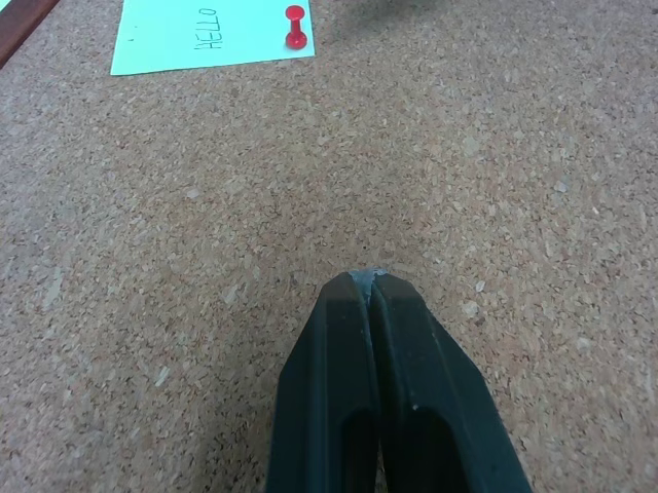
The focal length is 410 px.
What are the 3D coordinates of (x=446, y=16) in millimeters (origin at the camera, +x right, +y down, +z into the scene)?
(46, -93, 158)

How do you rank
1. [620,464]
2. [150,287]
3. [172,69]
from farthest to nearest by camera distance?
[172,69] > [150,287] > [620,464]

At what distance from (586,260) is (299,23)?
0.122 m

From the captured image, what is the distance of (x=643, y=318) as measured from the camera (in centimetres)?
10.0

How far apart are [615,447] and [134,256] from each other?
0.127m

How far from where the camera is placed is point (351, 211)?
118 millimetres

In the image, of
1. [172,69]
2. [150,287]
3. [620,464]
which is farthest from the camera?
[172,69]

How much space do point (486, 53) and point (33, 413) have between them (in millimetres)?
177

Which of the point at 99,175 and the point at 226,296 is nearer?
the point at 226,296

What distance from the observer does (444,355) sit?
6.9 centimetres

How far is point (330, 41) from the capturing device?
153mm

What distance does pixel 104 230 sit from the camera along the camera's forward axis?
11.9cm

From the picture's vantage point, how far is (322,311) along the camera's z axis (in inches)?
3.19

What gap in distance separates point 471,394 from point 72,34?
0.198 m

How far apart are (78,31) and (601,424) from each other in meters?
0.222

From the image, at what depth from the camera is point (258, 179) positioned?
0.409ft

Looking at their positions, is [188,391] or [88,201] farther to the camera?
[88,201]

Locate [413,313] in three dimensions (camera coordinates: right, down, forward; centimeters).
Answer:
(1.6, 1.2, 7.9)

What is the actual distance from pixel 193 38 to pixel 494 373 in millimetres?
159

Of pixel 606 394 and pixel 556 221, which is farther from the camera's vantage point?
pixel 556 221

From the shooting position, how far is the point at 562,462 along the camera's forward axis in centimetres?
8.7

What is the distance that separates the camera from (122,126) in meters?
0.138

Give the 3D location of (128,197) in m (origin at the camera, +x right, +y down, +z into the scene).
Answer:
(-0.062, -0.017, 0.124)
